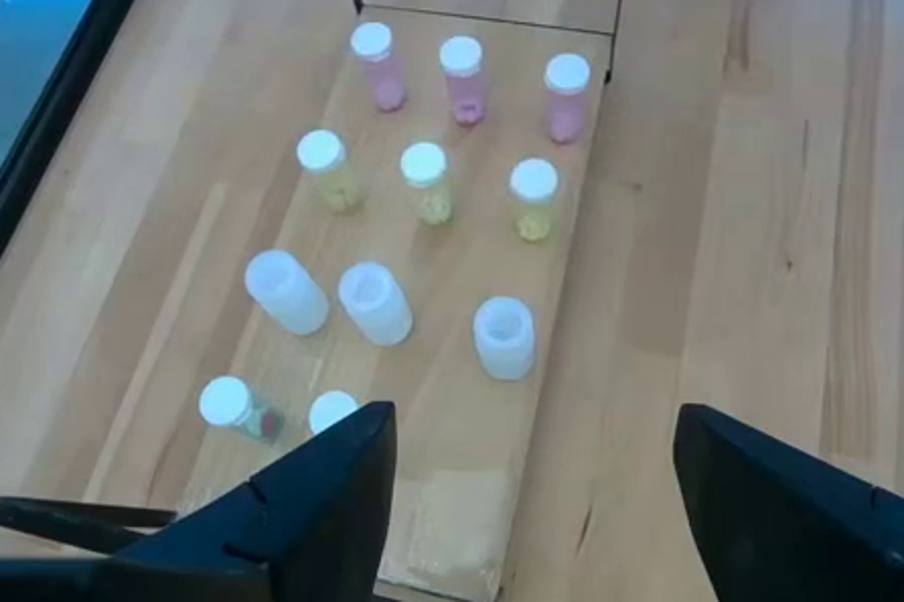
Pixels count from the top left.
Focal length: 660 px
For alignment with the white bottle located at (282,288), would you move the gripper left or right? left
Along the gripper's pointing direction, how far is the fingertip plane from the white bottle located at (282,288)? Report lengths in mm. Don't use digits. two hundred sixty millimetres
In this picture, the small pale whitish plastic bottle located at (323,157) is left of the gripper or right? left
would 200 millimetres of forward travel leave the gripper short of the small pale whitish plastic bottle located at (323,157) yes
